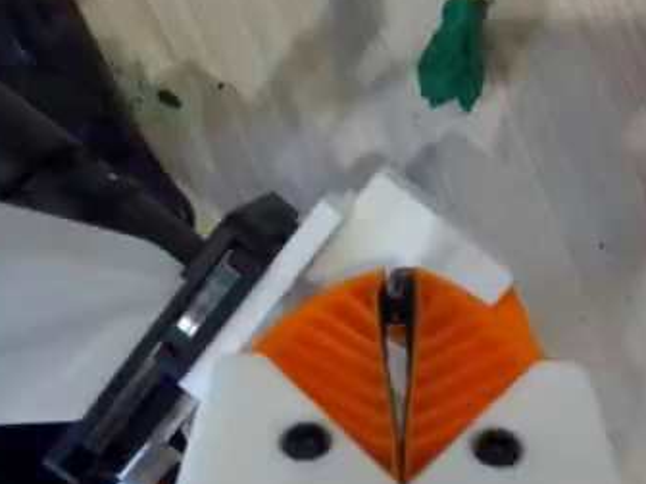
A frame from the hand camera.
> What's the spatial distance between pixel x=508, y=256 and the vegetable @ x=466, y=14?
It's about 0.127m.
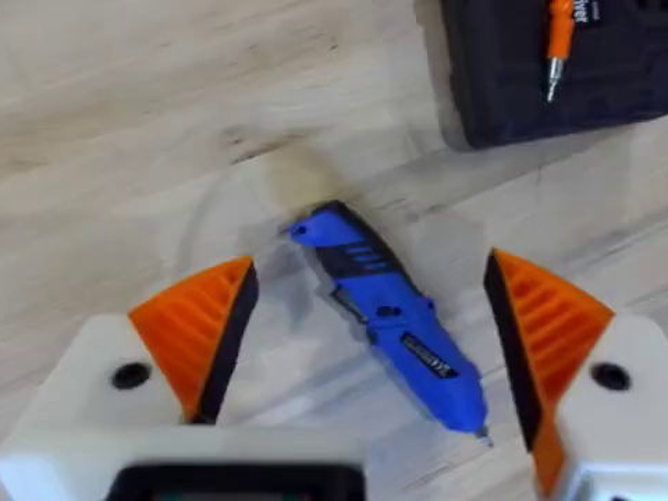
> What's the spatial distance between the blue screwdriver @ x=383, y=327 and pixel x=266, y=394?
It's about 0.104m.
